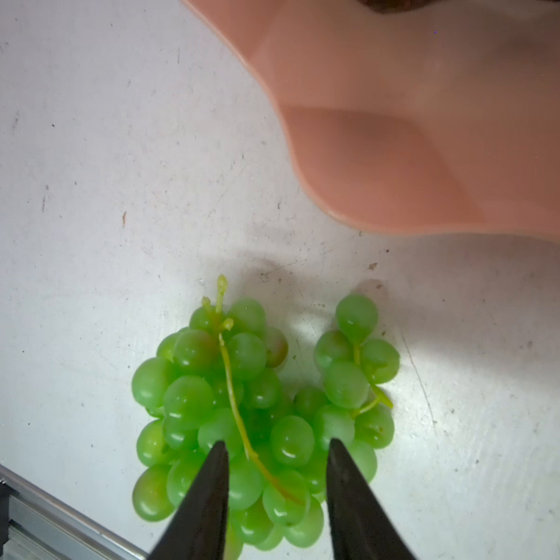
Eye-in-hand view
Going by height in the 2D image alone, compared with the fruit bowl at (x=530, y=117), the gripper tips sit lower.
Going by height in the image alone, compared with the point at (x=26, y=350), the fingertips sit lower.
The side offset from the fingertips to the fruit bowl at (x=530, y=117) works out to 8.6 centimeters right.
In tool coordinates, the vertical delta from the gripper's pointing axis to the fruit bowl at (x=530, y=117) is 8.5 centimeters up.
